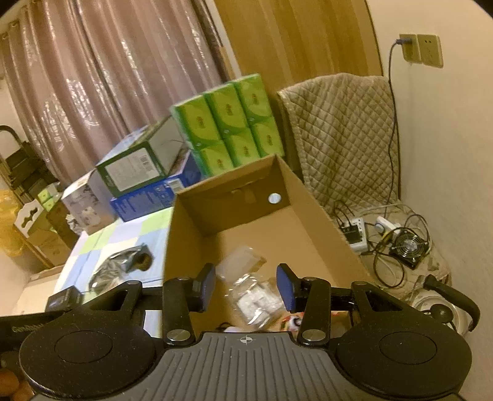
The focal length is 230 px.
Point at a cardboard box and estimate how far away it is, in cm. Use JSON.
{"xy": [226, 212], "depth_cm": 47.2}
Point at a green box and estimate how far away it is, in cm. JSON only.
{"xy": [192, 114], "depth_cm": 52.2}
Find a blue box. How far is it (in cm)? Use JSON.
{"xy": [154, 196], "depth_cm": 63.2}
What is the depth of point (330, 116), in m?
0.640
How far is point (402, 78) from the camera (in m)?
0.506
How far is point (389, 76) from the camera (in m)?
0.568
